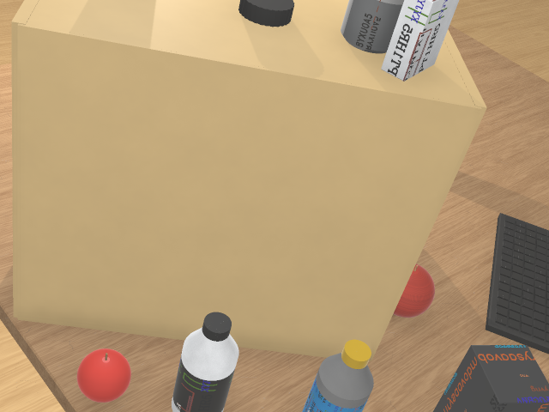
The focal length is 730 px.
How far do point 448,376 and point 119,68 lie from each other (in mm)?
601

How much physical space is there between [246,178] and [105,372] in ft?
0.88

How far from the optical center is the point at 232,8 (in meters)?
0.80

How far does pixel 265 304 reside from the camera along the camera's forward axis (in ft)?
2.95

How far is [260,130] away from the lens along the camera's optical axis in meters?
0.74

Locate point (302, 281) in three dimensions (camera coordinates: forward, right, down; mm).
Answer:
(876, 33, 90)

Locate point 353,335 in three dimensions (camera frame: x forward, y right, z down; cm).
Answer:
(93.9, 10.2, 16.6)

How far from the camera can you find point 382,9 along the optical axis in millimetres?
746

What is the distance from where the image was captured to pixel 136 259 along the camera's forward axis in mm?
847

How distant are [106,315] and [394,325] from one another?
1.323 ft

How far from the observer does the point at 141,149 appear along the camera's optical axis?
0.75m

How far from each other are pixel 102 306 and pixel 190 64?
0.35 meters

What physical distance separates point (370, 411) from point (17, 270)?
462 mm

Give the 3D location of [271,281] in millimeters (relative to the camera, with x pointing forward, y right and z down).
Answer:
(876, -4, 91)

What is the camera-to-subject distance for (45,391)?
1603 millimetres

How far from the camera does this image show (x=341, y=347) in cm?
95.3

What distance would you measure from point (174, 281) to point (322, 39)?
331 millimetres

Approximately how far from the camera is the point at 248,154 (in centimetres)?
76.0
